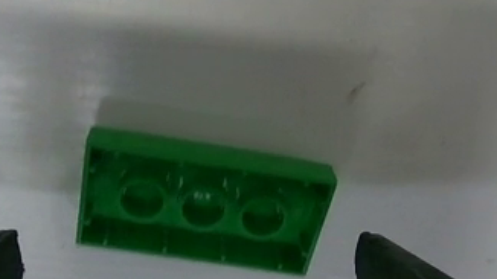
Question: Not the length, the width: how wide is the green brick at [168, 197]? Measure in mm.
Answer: around 31 mm

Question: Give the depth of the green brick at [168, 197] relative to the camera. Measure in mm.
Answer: around 155 mm

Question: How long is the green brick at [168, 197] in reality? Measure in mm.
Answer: around 63 mm

